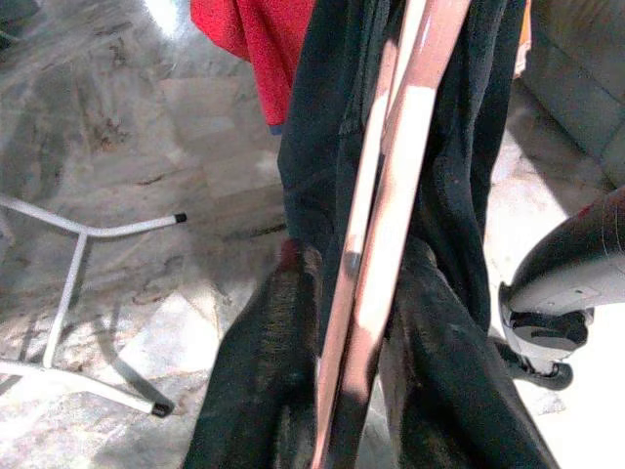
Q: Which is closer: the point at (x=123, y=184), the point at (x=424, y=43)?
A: The point at (x=424, y=43)
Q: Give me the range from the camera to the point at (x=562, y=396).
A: 69.8cm
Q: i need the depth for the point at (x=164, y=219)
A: 101.1cm
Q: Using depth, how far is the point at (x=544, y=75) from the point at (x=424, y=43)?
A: 112.4cm
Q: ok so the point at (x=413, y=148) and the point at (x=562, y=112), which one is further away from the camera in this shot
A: The point at (x=562, y=112)
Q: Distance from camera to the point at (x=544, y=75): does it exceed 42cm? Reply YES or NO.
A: YES
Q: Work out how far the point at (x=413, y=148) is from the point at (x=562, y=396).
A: 81.3cm
